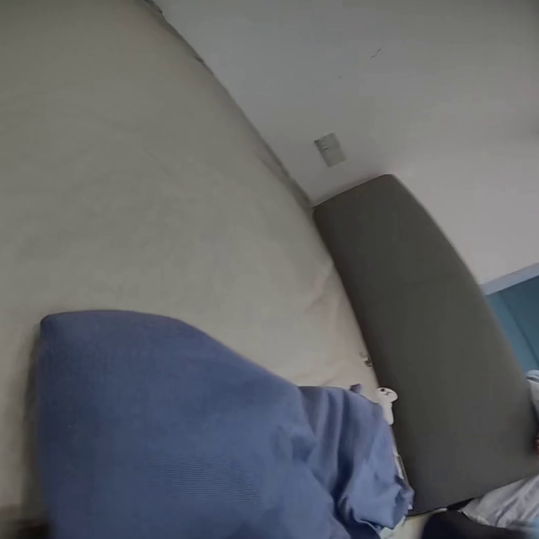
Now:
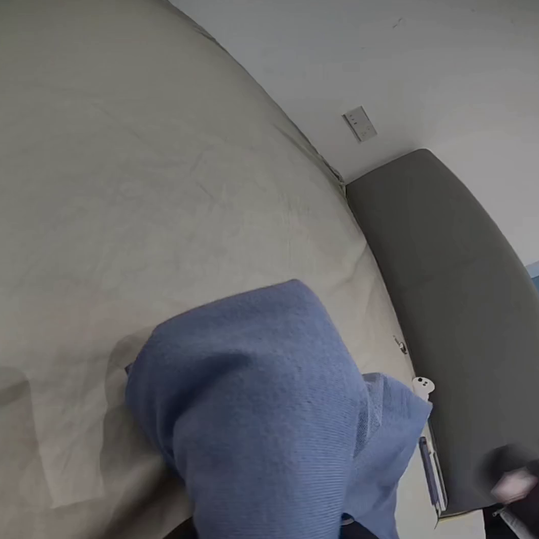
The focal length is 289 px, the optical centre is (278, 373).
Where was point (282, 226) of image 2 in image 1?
[248, 254]
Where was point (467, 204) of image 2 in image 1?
[428, 226]
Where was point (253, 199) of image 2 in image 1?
[225, 232]
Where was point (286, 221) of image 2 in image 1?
[253, 250]
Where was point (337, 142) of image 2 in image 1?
[308, 167]
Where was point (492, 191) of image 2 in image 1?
[453, 212]
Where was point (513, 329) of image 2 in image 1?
[469, 341]
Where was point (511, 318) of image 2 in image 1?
[467, 330]
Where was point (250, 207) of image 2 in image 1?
[222, 240]
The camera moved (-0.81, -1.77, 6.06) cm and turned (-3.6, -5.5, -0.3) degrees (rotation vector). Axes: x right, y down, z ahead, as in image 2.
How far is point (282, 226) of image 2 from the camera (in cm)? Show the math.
Same point in image 1: (248, 254)
Lens distortion: too large to triangulate
Depth by eye ~ 29.0 cm
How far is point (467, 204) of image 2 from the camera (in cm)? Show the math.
Same point in image 1: (428, 226)
Lens distortion: too large to triangulate
Depth by eye ~ 83.0 cm
